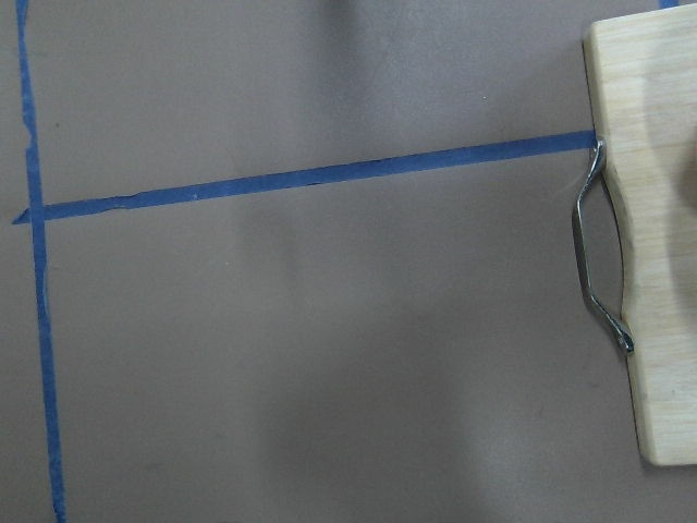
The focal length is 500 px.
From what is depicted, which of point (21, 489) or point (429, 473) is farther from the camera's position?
point (21, 489)

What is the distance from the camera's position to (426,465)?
0.297 m

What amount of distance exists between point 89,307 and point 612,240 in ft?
1.069

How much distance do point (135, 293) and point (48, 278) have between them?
0.211ft

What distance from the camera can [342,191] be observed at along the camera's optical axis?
308 millimetres

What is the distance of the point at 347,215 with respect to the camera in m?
0.307

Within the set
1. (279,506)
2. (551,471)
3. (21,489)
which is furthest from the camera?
(21,489)

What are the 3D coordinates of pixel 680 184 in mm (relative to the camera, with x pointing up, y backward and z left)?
(40, -264, -174)

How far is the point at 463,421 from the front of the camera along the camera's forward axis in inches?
11.59

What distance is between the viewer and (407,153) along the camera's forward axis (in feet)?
0.991

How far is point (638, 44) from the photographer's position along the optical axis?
0.881ft

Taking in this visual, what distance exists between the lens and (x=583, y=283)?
0.285m

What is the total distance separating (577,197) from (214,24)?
24.8cm

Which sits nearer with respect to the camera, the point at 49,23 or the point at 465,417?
the point at 465,417

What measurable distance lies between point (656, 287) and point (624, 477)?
0.108m

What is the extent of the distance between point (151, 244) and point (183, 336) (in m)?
0.063

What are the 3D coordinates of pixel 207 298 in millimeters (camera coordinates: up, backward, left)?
(-24, -320, 90)

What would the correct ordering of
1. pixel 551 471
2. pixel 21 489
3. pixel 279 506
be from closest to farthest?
pixel 551 471
pixel 279 506
pixel 21 489

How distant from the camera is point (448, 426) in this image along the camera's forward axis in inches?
11.64

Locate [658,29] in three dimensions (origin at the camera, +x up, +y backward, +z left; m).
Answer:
(0.123, -0.267, -0.164)

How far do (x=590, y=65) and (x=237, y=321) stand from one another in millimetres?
255

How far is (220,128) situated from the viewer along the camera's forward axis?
32.1cm

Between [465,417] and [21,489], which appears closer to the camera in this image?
[465,417]
